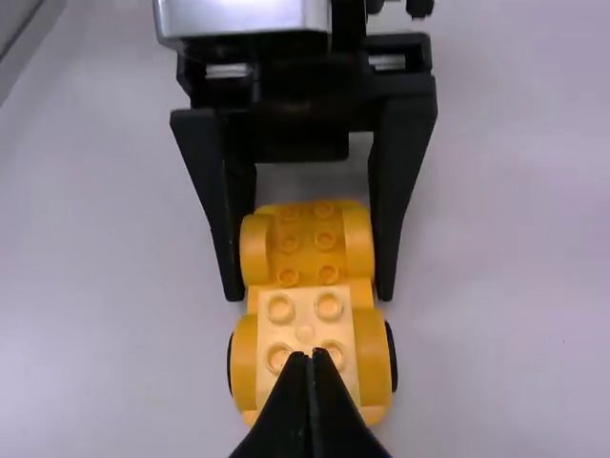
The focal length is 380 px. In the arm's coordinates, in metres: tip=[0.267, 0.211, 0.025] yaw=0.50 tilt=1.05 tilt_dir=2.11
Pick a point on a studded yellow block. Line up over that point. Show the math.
Studded yellow block: pixel (308, 258)
Where the gripper would land: (322, 411)
Error right in the image ≈ -0.003 m
Error up in the image ≈ 0.053 m
Image right, in the arm's axes = (cos(yaw), sin(yaw)) = (cos(0.50), sin(0.50)) = (0.878, 0.479)
Image up, in the arm's axes = (-sin(yaw), cos(yaw)) = (-0.479, 0.878)
Move = error right × image right + error up × image up = -0.003 × (0.878, 0.479) + 0.053 × (-0.479, 0.878) = (-0.028, 0.045) m
New position = tip + move = (0.267, 0.211) + (-0.028, 0.045) = (0.239, 0.256) m
Length of the move = √((-0.028)² + 0.045²) = 0.053 m
Lined up already (within 0.02 m)? 0.053 ≥ 0.02, so no
